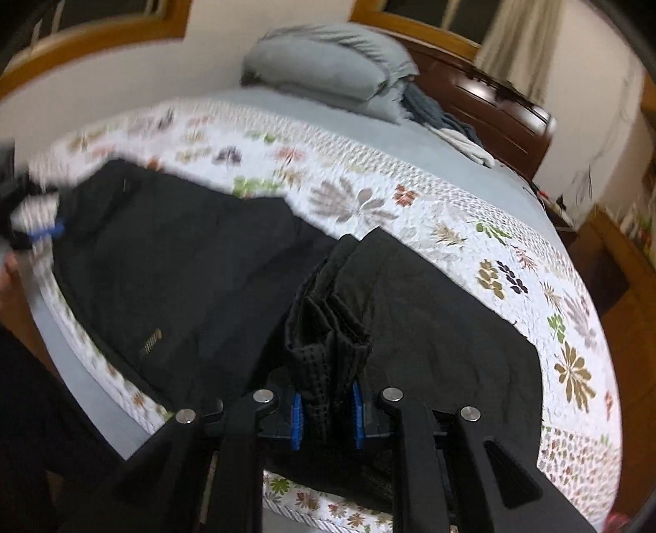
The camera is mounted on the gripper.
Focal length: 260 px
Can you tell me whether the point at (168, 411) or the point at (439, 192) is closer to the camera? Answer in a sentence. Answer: In the comparison between the point at (168, 411) and the point at (439, 192), the closer to the camera is the point at (168, 411).
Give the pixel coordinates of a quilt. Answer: (472, 231)
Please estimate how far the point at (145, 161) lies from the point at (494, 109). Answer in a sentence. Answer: The straight-line distance between the point at (145, 161) and the point at (494, 109) is 198.1 cm.
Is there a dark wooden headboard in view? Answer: Yep
